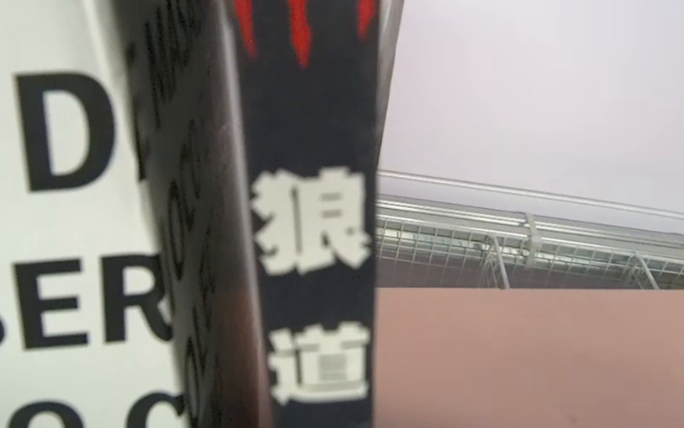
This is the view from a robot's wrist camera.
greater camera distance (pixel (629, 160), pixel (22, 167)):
pixel (629, 160)
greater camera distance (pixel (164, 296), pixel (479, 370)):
pixel (479, 370)
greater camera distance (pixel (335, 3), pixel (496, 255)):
pixel (496, 255)
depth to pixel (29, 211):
6.5 cm
